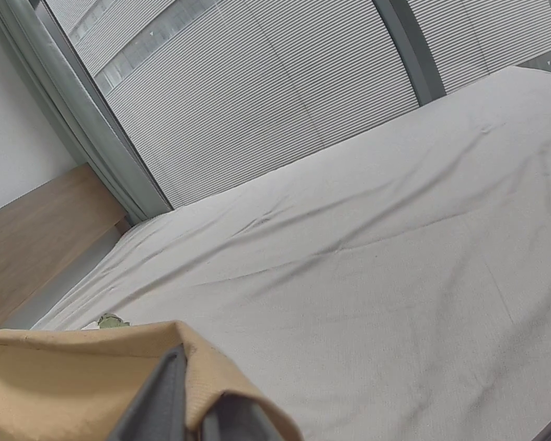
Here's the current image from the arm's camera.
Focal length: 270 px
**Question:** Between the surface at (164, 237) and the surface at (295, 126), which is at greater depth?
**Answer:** The surface at (295, 126)

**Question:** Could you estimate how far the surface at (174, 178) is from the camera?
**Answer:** 54.6 in

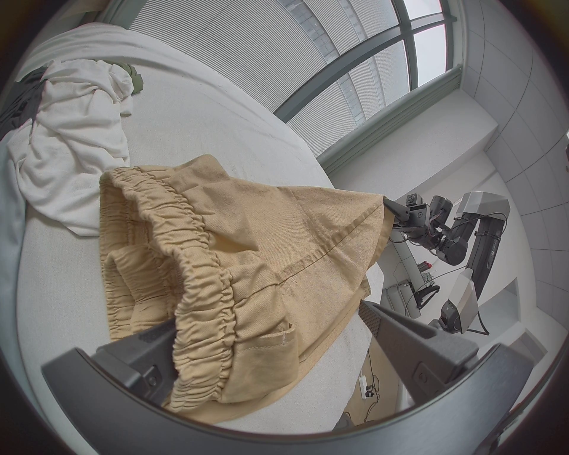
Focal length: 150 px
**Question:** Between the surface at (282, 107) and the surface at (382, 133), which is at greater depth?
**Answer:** The surface at (382, 133)

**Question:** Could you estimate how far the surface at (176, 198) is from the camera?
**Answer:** 2.9 in

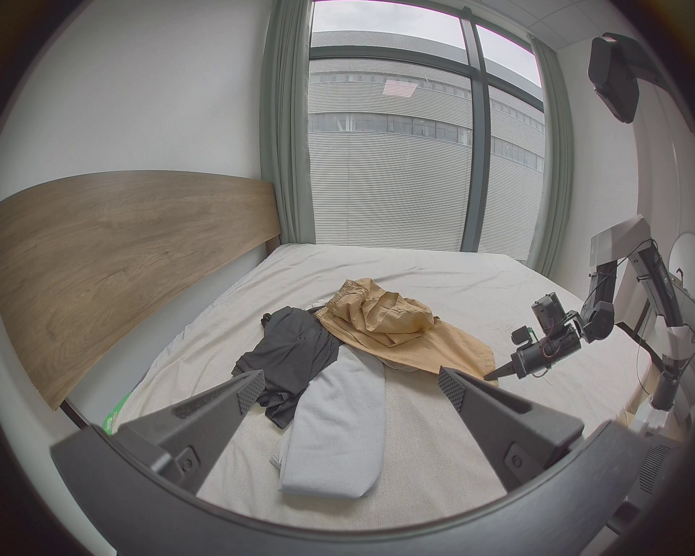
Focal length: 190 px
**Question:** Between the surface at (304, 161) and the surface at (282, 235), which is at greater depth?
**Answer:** The surface at (282, 235)

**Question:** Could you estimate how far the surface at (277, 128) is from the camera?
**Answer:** 41.5 in

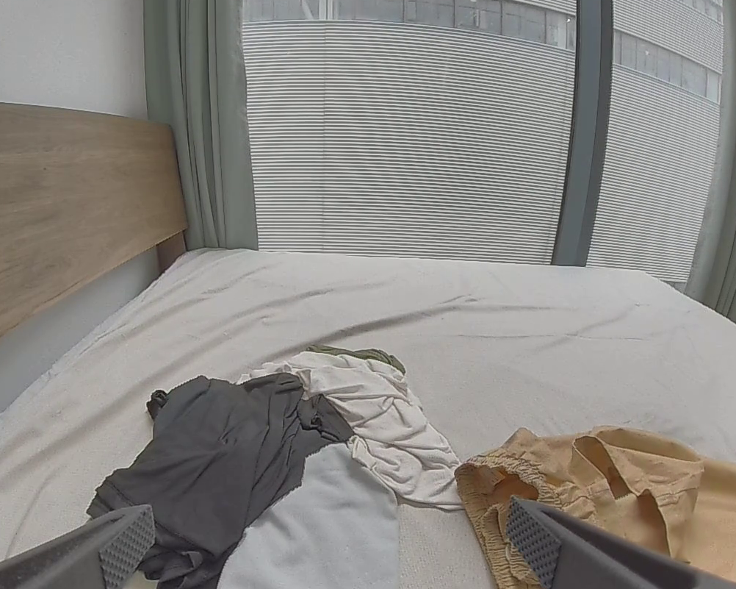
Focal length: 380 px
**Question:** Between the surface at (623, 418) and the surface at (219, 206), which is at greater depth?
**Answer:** The surface at (219, 206)

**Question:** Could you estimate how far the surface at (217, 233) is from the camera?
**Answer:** 53.6 in

